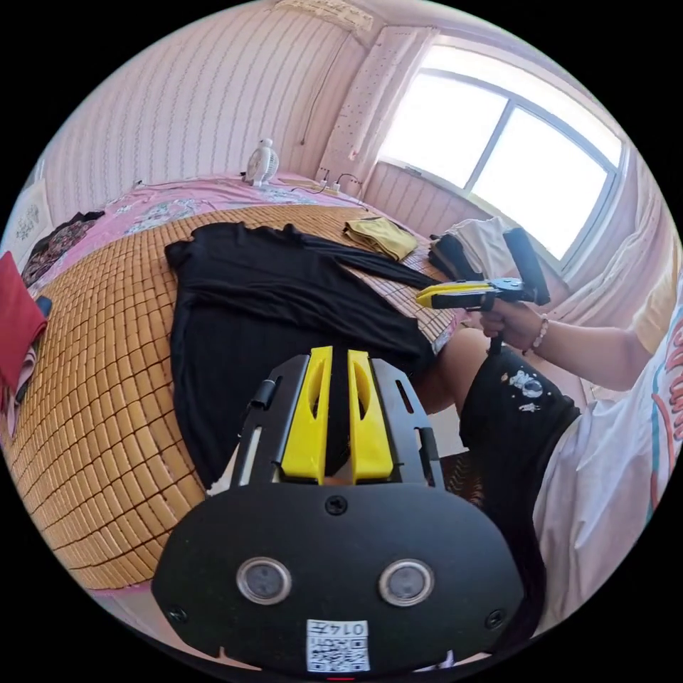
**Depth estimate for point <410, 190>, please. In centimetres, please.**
~145.8 centimetres

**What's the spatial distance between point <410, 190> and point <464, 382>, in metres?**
~1.895 metres

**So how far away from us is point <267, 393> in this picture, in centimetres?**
~8.5 centimetres

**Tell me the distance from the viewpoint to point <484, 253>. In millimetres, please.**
~618 millimetres

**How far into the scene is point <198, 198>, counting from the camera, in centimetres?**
~66.4 centimetres

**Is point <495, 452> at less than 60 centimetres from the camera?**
Yes

